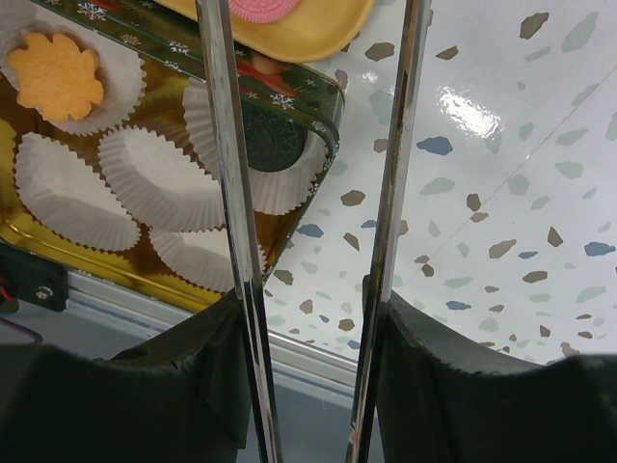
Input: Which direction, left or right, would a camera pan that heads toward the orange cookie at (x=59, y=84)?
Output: left
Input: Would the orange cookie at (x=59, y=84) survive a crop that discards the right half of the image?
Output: yes
